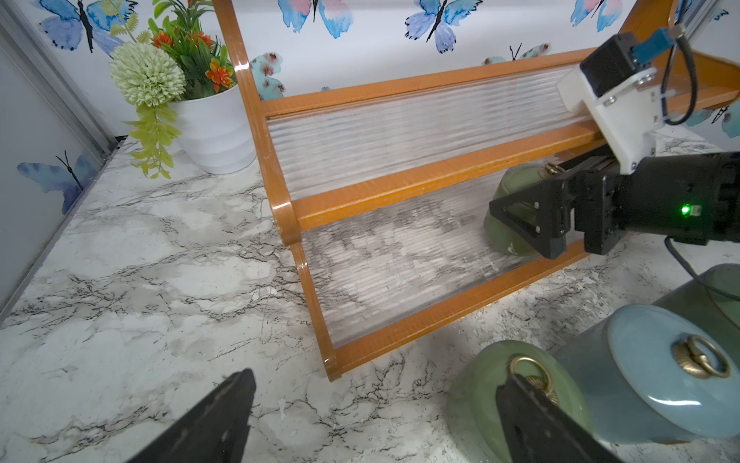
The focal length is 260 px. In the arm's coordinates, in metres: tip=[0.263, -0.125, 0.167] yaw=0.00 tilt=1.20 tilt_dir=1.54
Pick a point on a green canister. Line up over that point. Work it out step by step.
Green canister: pixel (474, 421)
Spot straight below the gripper: (364, 437)
Gap right in the picture: about 0.069 m
Gap up in the picture: about 0.001 m
Picture right, in the arm's axes = (cos(yaw), sin(yaw)) = (cos(0.00), sin(0.00)) = (1.000, 0.000)
Picture up, in the arm's axes = (-sin(yaw), cos(yaw)) = (0.000, 1.000)
Move = gap right * picture right + gap up * picture up = 0.069 * (1.000, 0.000) + 0.001 * (0.000, 1.000) = (0.069, 0.001) m
Target = tip + move = (0.263, -0.125) + (0.069, 0.001) = (0.332, -0.124) m
Distance to move = sqrt(0.069^2 + 0.001^2) = 0.069 m
Lined up before moving (within 0.02 m)? 0.069 >= 0.02, so no
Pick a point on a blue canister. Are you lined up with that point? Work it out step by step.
Blue canister: pixel (653, 373)
Spot straight below the gripper: (364, 437)
Gap right in the picture: about 0.182 m
Gap up in the picture: about 0.021 m
Picture right, in the arm's axes = (cos(yaw), sin(yaw)) = (cos(0.00), sin(0.00)) = (1.000, 0.000)
Picture up, in the arm's axes = (-sin(yaw), cos(yaw)) = (0.000, 1.000)
Move = gap right * picture right + gap up * picture up = 0.182 * (1.000, 0.000) + 0.021 * (0.000, 1.000) = (0.182, 0.021) m
Target = tip + move = (0.263, -0.125) + (0.182, 0.021) = (0.445, -0.104) m
Distance to move = sqrt(0.182^2 + 0.021^2) = 0.183 m
Lined up (within 0.02 m)? 0.183 >= 0.02, so no
